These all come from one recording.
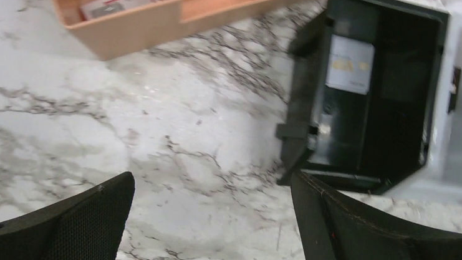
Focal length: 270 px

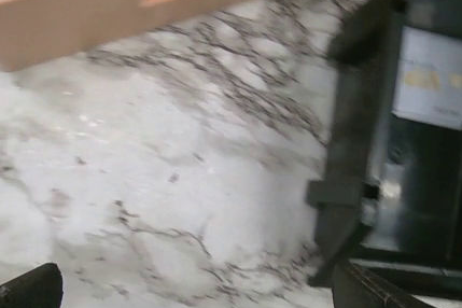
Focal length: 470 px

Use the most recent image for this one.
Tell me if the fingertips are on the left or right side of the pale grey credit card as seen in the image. left
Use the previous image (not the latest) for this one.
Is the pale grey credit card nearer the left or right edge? right
